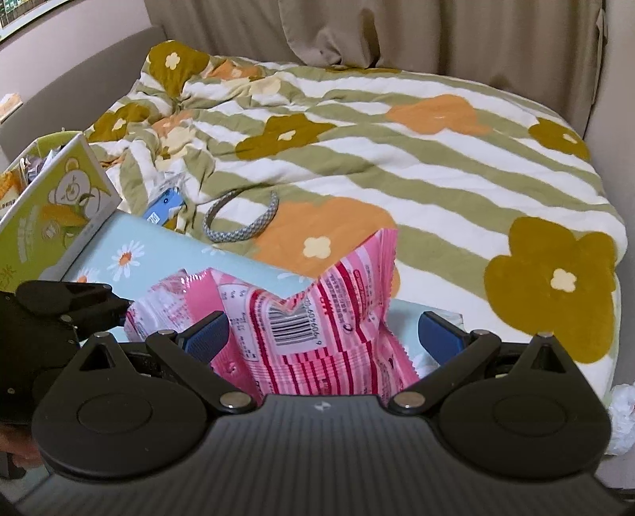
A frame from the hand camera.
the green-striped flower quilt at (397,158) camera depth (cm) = 58
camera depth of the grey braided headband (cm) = 52
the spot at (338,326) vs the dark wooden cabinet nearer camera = No dark wooden cabinet in view
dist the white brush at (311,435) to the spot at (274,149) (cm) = Not found
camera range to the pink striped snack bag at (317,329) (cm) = 11
